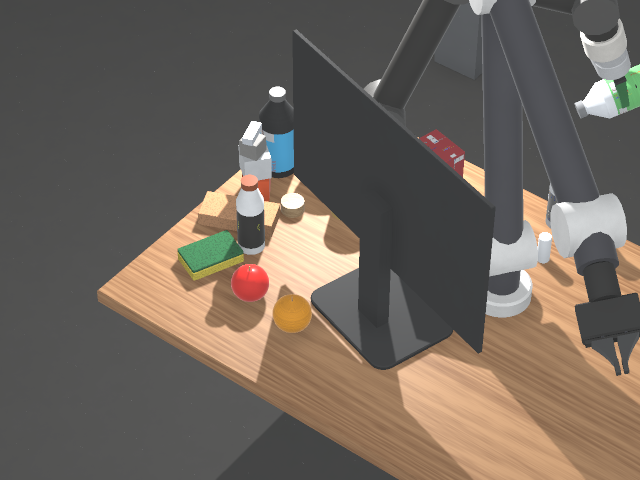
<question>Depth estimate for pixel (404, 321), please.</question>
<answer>Pixel (404, 321) sits about 10.4ft away.</answer>
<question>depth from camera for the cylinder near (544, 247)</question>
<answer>It's 10.7ft away.</answer>
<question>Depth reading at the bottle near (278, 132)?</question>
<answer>Close to 11.1ft.</answer>
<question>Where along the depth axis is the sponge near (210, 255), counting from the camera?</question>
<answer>Somewhere near 10.7ft.</answer>
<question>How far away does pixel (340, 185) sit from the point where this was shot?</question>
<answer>I'd say 10.2ft.</answer>
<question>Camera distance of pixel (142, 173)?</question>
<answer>Somewhere near 14.9ft.</answer>
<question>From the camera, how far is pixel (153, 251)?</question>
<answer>It's 10.9ft away.</answer>
